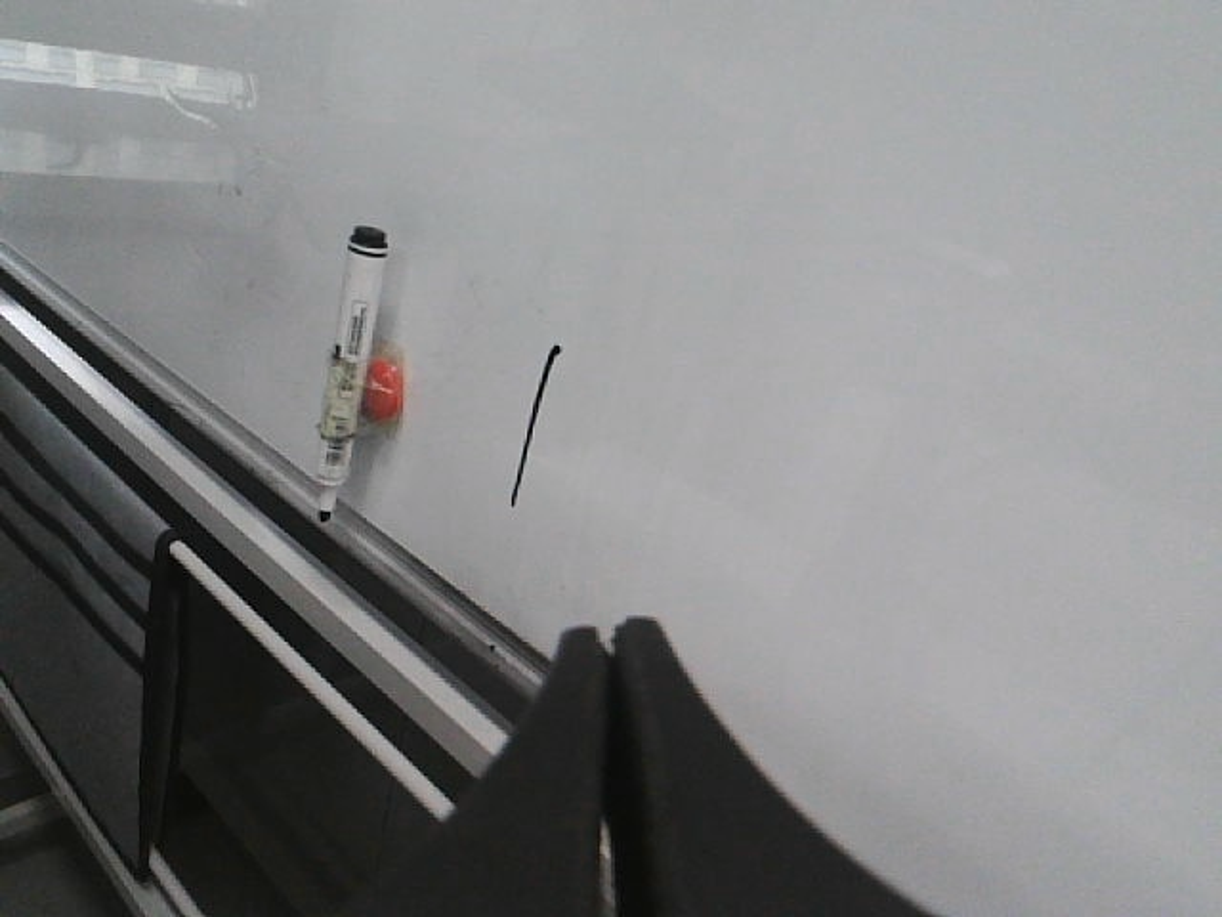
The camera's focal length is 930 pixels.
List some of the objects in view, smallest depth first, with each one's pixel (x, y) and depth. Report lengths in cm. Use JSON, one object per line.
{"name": "white marker pen", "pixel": [367, 247], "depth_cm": 37.2}
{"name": "red ball", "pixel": [384, 390], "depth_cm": 40.0}

